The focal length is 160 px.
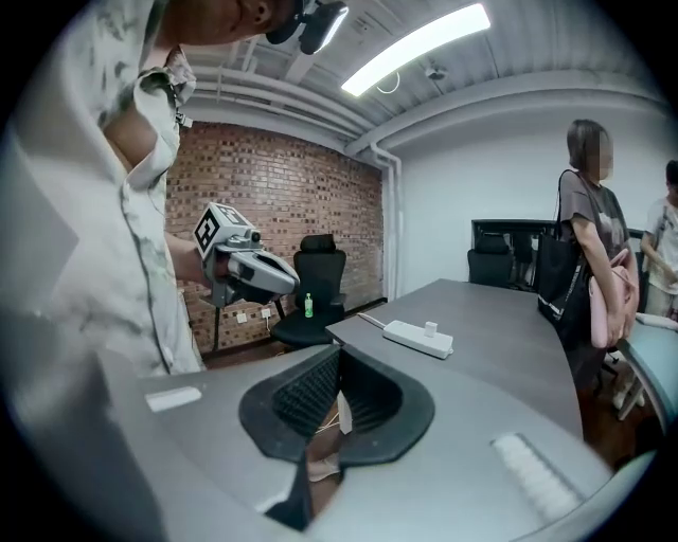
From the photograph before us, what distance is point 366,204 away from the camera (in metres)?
2.141

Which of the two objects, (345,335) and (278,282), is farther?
(345,335)

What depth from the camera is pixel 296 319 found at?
48.31 inches

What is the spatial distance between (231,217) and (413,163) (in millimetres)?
2340

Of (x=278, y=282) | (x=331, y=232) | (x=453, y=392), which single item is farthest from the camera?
(x=331, y=232)

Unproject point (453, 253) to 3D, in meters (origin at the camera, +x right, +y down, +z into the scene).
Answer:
(1.298, -0.165, 1.593)

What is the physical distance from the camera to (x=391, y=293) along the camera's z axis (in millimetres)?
2155

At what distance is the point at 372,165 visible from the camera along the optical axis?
2.134 metres

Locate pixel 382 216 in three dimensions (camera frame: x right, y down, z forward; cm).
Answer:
(67.2, -80.5, 238.3)

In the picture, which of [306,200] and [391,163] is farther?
[391,163]

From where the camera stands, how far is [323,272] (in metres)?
1.318

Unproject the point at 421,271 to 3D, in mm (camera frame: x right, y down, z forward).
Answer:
(1046, 45, 1930)

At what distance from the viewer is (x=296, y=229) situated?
157.0 cm

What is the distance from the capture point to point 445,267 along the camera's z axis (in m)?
1.683

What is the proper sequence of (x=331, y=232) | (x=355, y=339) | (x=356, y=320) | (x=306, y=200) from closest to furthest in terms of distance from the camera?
(x=355, y=339), (x=356, y=320), (x=306, y=200), (x=331, y=232)

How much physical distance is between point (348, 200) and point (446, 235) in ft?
4.153

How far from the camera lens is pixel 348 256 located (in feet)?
6.662

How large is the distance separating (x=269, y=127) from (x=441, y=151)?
6.353 feet

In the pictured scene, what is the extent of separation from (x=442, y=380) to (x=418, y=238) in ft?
6.248

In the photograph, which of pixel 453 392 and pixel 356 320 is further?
pixel 356 320

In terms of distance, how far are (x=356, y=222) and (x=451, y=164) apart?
1.381m

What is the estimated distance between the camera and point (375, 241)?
2.327m

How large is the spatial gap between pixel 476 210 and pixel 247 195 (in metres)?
2.284
